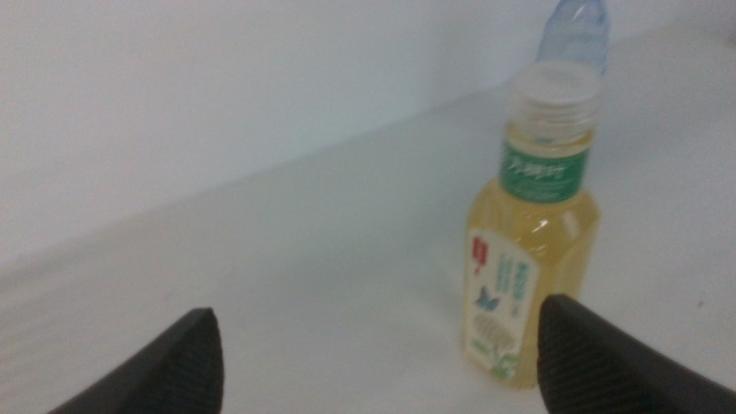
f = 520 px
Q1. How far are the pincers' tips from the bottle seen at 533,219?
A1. 16.9 cm

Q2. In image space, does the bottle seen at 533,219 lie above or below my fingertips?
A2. above

